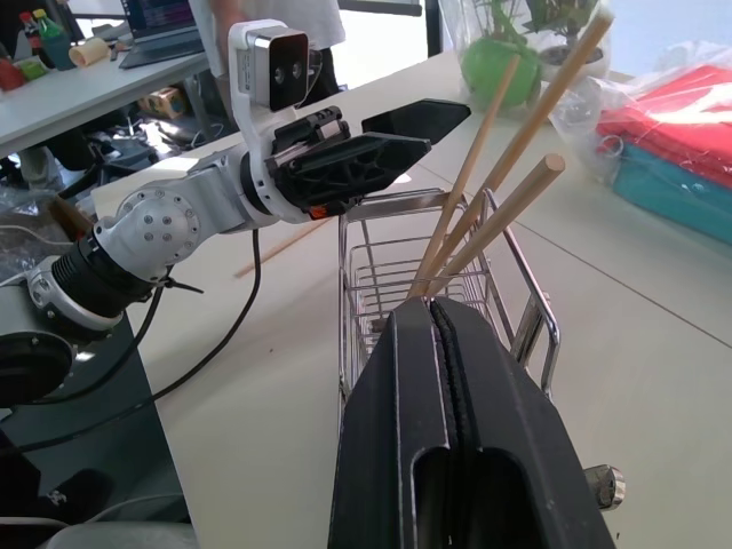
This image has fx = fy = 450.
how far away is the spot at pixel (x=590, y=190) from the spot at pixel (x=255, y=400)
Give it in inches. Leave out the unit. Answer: 17
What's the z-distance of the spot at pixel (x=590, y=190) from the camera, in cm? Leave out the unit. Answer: 51
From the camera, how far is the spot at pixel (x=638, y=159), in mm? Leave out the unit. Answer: 451
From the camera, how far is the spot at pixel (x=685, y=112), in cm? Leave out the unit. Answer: 43
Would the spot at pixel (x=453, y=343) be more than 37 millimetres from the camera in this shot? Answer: Yes.
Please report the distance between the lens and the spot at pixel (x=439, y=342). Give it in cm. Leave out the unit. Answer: 8
